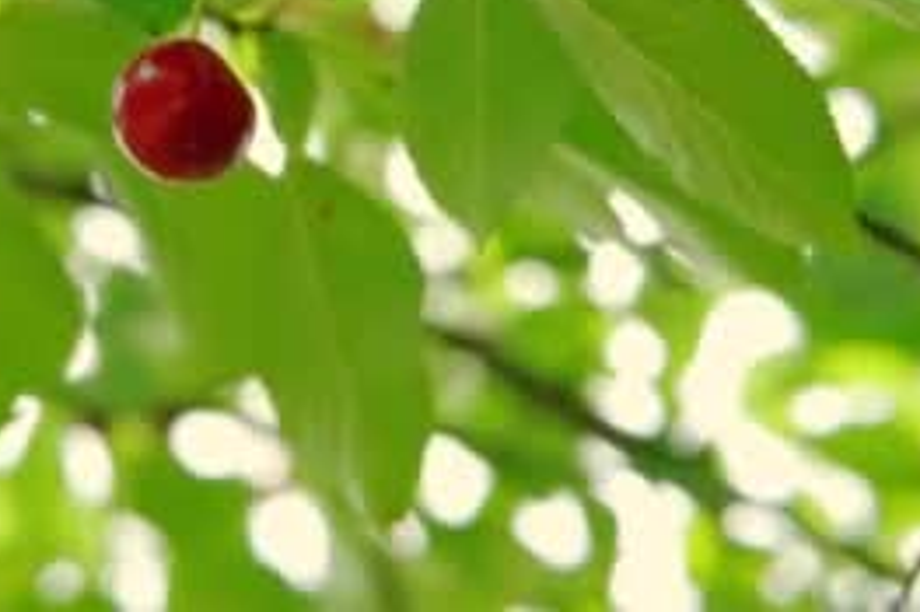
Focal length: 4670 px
How far is pixel (599, 29) from me, looking through this camera? (Unit: centimetres)
58.2
depth from camera for the red cherry at (183, 110)
(Unit: centimetres)
61.7
If you stretched a string from the red cherry at (183, 110) straight to pixel (599, 29), how long would it be? (Unit: centimetres)
6.4
What's the depth to pixel (578, 166)? (Unit: centimetres)
64.4
Looking at this photo, what's the depth of pixel (204, 250)? (Unit: centimetres)
68.1
the depth at pixel (466, 166)? (Unit: centimetres)
59.7
Can you measure pixel (466, 166) to pixel (204, 250)? (Unit: centimetres)
9.3
